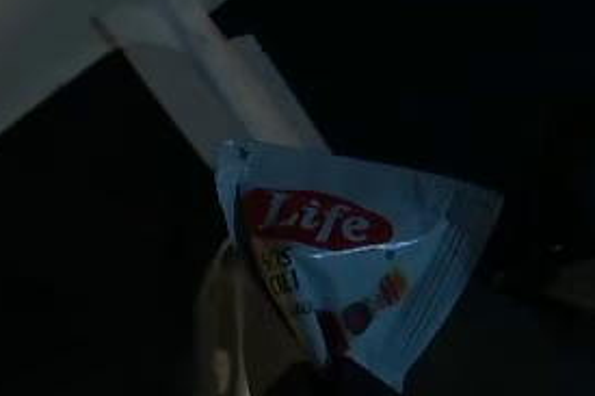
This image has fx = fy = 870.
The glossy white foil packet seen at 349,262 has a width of 0.036m.
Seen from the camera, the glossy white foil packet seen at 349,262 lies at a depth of 0.118m.
